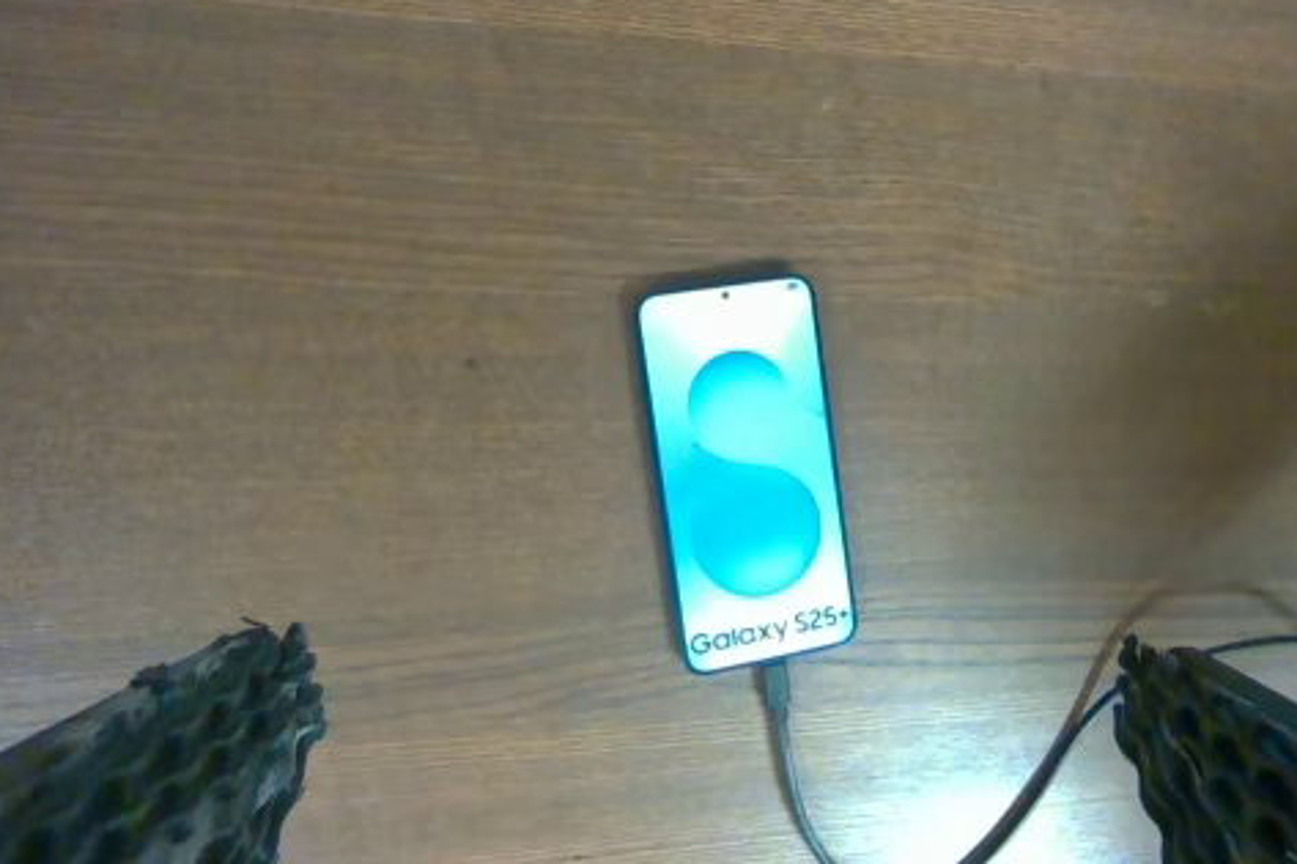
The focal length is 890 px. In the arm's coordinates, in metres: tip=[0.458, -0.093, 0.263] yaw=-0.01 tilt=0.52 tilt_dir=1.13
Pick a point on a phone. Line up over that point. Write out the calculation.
Phone: at (725, 333)
Going straight down, the gripper lands at: (574, 465)
Offset right in the picture ≈ 0.058 m
Offset up in the picture ≈ 0.054 m
Picture right, in the arm's axes = (cos(yaw), sin(yaw)) = (cos(-0.01), sin(-0.01)) = (1.000, -0.010)
Picture up, in the arm's axes = (-sin(yaw), cos(yaw)) = (0.010, 1.000)
Move = offset right · picture right + offset up · picture up = 0.058 · (1.000, -0.010) + 0.054 · (0.010, 1.000) = (0.059, 0.053) m
Target = tip + move = (0.458, -0.093) + (0.059, 0.053) = (0.517, -0.040) m
Distance to move = √(0.059² + 0.053²) = 0.079 m
Already lined up (within 0.02 m)? 0.079 ≥ 0.02, so no
